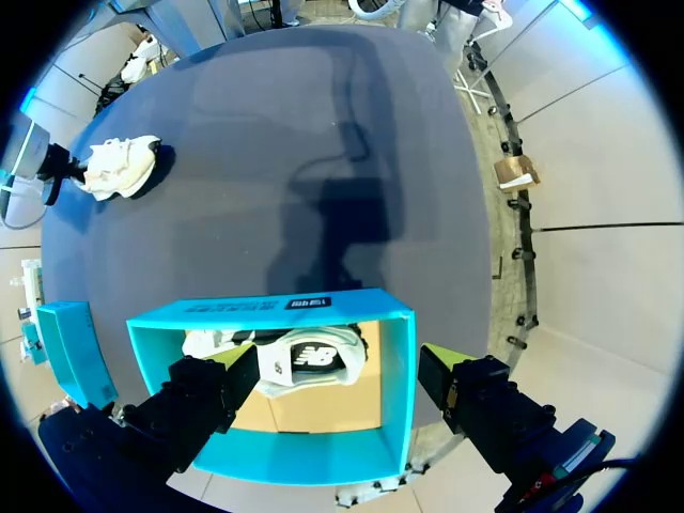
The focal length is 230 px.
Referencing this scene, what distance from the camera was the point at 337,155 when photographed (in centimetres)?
34.6

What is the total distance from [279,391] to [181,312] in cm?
17.1

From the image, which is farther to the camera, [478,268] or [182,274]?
[478,268]

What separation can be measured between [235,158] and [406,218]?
312mm

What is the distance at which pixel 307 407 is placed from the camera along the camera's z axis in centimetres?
35.6

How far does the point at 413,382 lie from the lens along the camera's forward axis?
22.1 centimetres

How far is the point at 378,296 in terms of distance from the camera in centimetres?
29.3

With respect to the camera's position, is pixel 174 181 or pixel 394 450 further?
pixel 174 181

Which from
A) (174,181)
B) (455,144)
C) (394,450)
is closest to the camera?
(394,450)

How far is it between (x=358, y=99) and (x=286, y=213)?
255mm

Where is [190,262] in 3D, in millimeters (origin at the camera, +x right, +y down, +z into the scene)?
(-264, 1, 337)

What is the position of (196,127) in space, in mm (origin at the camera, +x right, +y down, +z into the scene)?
(-288, -267, 324)

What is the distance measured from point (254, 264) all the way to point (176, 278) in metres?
0.17

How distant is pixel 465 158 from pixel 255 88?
0.44 meters

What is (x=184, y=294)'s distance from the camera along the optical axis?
33.8 cm

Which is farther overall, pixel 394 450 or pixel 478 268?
pixel 478 268

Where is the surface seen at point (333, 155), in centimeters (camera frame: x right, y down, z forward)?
(-1.1, -17.5, 34.6)

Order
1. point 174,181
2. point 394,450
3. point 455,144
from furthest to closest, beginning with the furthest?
point 455,144 → point 174,181 → point 394,450

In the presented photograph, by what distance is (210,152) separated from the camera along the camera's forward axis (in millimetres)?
330

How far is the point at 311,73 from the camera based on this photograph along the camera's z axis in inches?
13.16

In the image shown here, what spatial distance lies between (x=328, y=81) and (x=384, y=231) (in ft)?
1.04

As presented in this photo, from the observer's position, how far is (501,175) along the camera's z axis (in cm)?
112.1

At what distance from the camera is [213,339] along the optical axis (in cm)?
27.1
